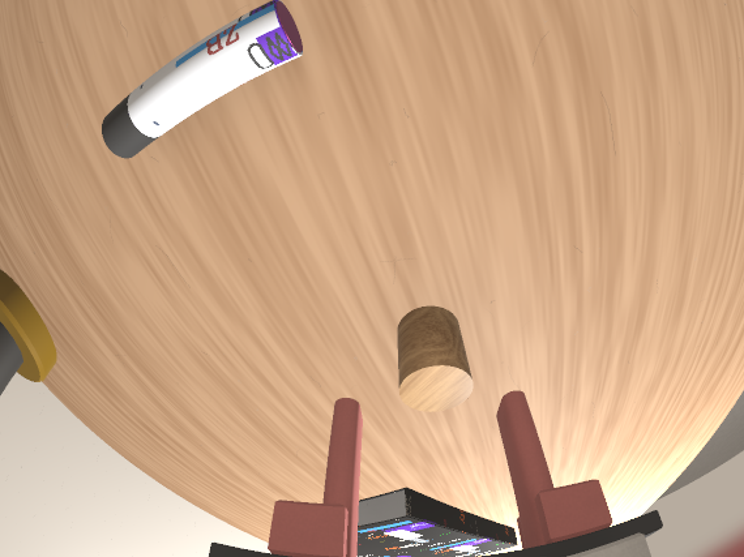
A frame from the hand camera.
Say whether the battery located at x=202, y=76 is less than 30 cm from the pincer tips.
Yep
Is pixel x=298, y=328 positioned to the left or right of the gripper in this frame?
Left
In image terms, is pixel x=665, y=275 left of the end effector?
Nope
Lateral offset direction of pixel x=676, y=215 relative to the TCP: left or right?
Right
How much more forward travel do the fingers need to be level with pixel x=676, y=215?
~3.7 cm
